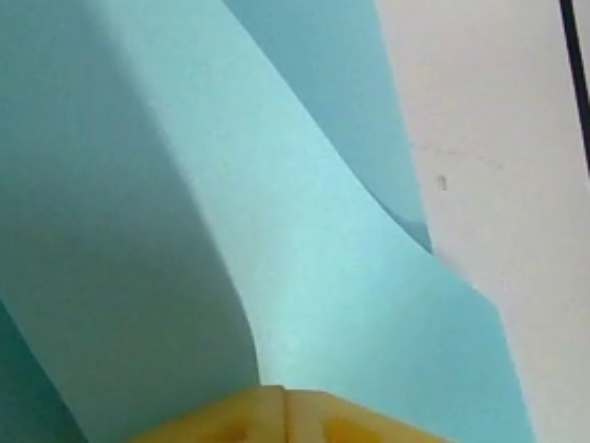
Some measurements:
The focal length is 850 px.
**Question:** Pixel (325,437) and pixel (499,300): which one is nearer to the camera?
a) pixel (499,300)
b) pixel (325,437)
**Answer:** b) pixel (325,437)

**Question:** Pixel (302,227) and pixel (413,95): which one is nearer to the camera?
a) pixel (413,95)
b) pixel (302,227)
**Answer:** b) pixel (302,227)

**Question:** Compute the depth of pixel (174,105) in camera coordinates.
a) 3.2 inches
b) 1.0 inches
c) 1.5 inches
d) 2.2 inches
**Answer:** a) 3.2 inches

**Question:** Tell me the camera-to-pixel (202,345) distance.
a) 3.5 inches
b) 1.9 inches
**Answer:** a) 3.5 inches

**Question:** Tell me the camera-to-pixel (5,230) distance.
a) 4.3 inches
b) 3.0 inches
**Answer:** b) 3.0 inches

